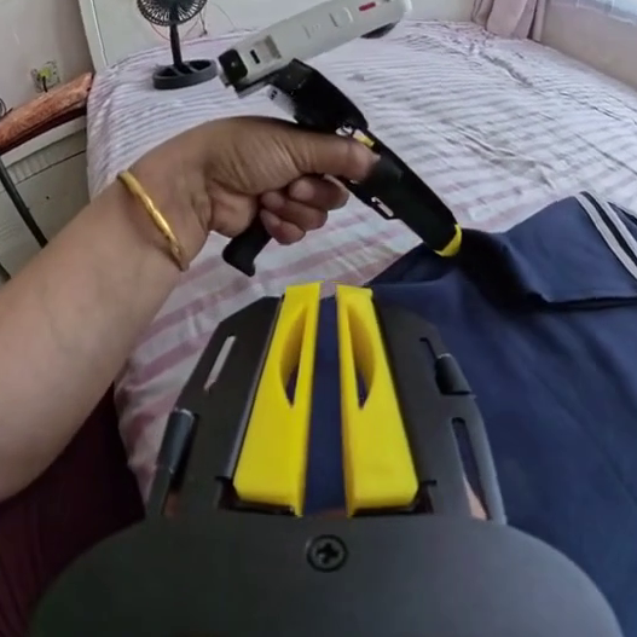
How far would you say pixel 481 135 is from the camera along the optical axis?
23.43 inches

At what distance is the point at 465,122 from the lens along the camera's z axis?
63.6 centimetres

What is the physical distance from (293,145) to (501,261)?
0.825 ft

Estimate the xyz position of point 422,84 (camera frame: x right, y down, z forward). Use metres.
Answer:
(0.295, -0.662, 0.791)

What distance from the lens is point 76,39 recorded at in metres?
1.002

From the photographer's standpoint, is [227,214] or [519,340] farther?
[519,340]

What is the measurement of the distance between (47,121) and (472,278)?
136.7 cm

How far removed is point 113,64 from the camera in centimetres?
109.1

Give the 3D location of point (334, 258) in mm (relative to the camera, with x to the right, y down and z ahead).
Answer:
(18, -68, 375)

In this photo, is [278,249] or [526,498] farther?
[278,249]

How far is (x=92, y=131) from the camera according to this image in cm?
73.5

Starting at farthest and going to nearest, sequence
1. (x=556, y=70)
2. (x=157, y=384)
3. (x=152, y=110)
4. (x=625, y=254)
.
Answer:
(x=556, y=70) > (x=152, y=110) > (x=625, y=254) > (x=157, y=384)

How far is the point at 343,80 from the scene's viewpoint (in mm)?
780

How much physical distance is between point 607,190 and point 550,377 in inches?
20.06

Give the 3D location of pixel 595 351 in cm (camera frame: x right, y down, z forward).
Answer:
(27.7, 3.8, 27.1)

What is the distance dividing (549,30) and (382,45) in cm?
169.3

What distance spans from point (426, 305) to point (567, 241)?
0.802 feet

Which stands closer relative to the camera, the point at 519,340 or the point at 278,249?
the point at 519,340

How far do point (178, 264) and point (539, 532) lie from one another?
33.6cm

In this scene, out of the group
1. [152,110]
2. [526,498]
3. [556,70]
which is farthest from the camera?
[556,70]

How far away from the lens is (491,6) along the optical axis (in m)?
1.535

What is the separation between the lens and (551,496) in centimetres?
20.6

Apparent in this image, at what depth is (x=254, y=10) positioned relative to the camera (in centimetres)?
121.4
